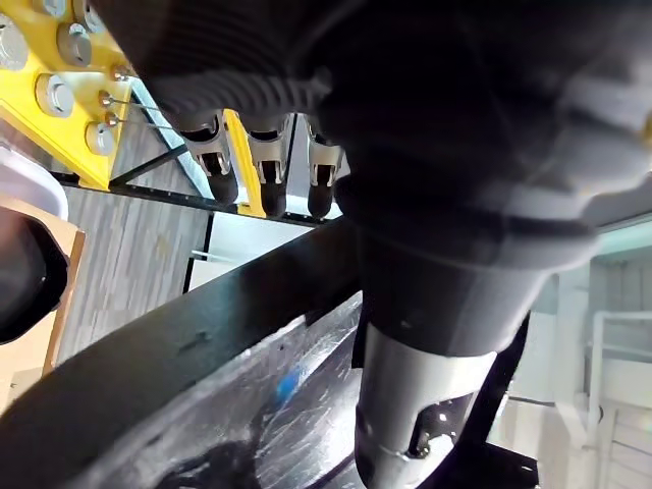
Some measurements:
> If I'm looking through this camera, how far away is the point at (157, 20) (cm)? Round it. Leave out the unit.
6
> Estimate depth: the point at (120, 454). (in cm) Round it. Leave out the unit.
6
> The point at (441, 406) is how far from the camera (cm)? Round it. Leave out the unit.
9
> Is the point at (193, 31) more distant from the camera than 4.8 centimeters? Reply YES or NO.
YES
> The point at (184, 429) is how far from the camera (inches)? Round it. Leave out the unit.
3
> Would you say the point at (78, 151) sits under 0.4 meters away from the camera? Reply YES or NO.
NO
